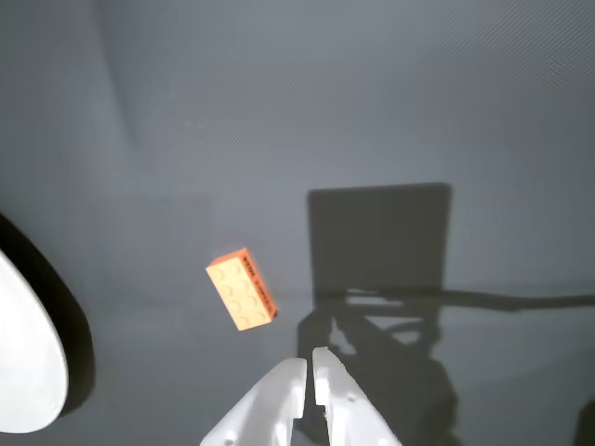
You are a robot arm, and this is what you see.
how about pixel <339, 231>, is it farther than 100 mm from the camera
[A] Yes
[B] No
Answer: A
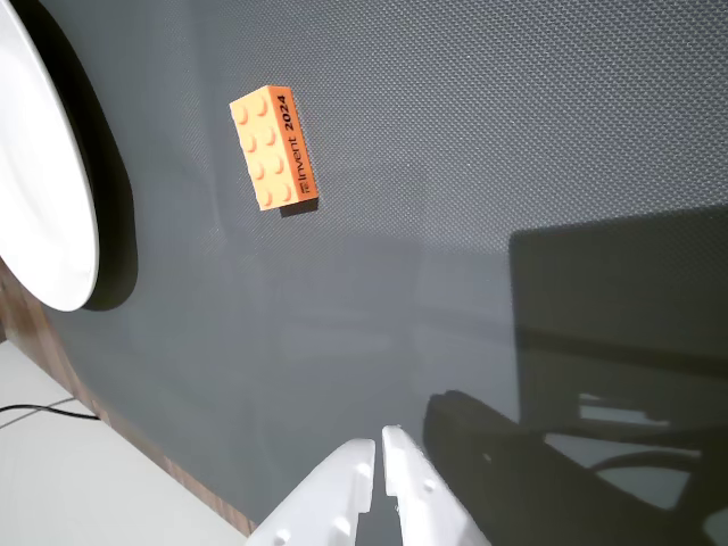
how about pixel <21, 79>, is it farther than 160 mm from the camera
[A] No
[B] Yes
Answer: B
